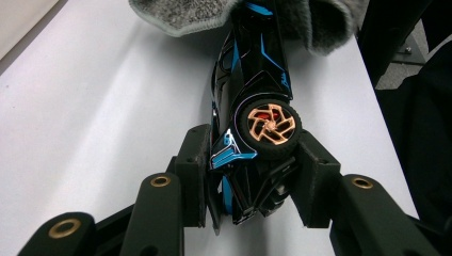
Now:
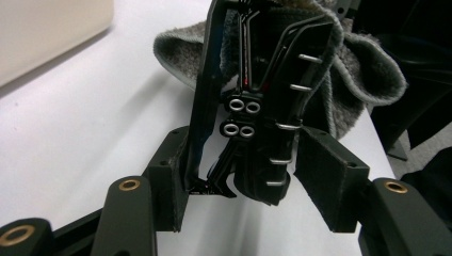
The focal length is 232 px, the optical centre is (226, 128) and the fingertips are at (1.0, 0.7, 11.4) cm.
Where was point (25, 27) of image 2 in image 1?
out of view
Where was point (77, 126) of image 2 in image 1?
[65, 95]
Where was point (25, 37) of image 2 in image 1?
out of view
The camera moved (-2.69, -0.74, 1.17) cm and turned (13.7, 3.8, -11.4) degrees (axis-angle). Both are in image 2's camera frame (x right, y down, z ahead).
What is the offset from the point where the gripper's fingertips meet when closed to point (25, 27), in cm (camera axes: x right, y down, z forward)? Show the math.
Match in image 1: out of view, so can't triangulate
Depth ≈ 15.3 cm
Right of the camera = (x - centre x) · depth / focal length = (25 - 226) · 15.3 / 232 = -13.3 cm
Down from the camera = (y - centre y) · depth / focal length = (27 - 128) · 15.3 / 232 = -6.7 cm
Offset = (right, down, depth) - fingertips = (-13.3, -6.7, 15.3) - (1.0, 0.7, 11.4) = (-14.3, -7.4, 3.9) cm
Between the fingers? no
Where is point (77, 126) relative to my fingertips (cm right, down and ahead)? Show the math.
Match in image 1: (65, 95)
Lens distortion: small
Corrected for the turn = (65, 95) rotated by (-13.7, -3.8, 11.4) degrees = (50, 117)
Parallax in x = 50 - 77 = -27 px
Pixels from centre = 50 - 226 = -176 px
Depth = (focal length · move right - pixels from centre · move ahead) / parallax = (232 · (-2.69) - (-176) · 1.17) / (-27) = (-624.08 - (-205.92)) / (-27) = -418.16 / (-27) = 15.5 cm
Right of the camera = (x - centre x) · depth / focal length = (77 - 226) · 15.5 / 232 = -10.0 cm
Down from the camera = (y - centre y) · depth / focal length = (126 - 128) · 15.5 / 232 = -0.1 cm
Offset = (right, down, depth) - fingertips = (-10.0, -0.1, 15.5) - (1.0, 0.7, 11.4) = (-11.0, -0.8, 4.1) cm
Between the fingers? no
